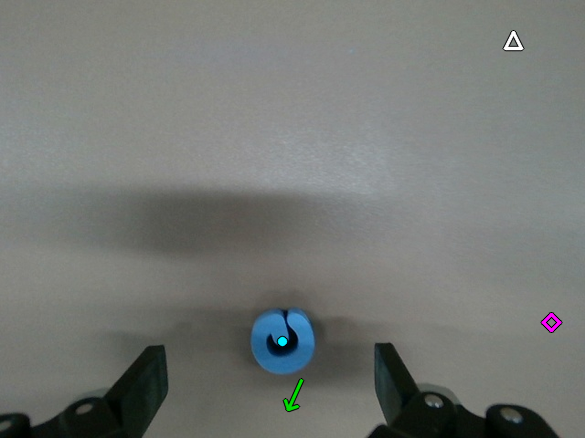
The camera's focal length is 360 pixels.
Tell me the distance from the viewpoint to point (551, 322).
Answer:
Around 7.4 inches.
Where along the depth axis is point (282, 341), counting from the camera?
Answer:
Around 6.9 inches.
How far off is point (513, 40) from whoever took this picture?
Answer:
Around 6.9 inches.
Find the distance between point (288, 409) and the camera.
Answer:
Around 7.4 inches.
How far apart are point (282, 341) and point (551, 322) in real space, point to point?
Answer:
Around 5.7 inches.
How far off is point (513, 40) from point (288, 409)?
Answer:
Around 8.8 inches.
